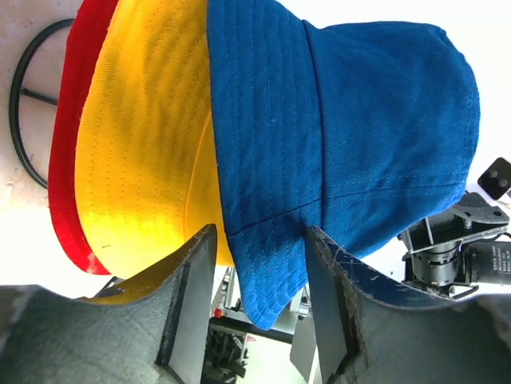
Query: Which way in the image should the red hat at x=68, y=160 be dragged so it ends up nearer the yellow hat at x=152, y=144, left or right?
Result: Right.
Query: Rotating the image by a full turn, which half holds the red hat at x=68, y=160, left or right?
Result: Left.
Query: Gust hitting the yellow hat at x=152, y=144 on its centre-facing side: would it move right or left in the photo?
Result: Left.
